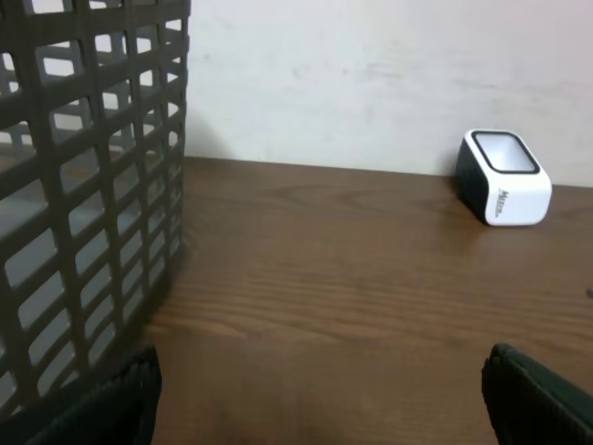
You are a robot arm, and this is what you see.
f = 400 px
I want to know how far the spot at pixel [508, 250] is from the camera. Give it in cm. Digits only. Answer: 44.7
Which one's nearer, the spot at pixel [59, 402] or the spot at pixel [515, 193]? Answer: spot at pixel [59, 402]
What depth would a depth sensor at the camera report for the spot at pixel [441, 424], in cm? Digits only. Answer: 26.2
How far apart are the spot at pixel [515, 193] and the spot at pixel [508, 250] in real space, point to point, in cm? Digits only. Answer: 7.5
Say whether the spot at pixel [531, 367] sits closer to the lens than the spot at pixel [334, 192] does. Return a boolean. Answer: True
